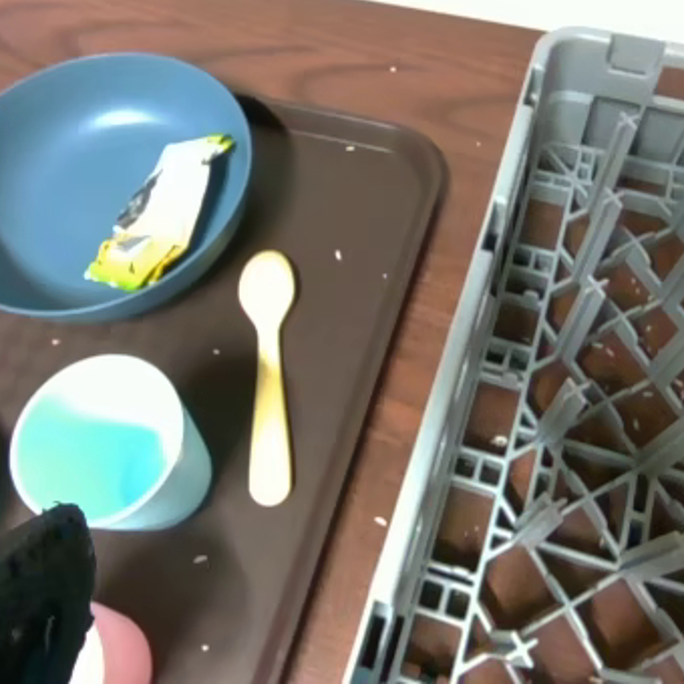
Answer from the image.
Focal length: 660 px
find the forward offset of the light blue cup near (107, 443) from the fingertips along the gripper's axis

Roughly 7.8 in ahead of the tips.

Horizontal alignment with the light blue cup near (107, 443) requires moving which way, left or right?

left

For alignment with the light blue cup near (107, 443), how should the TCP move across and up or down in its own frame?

It's 5.7 in left and 4.8 in down.

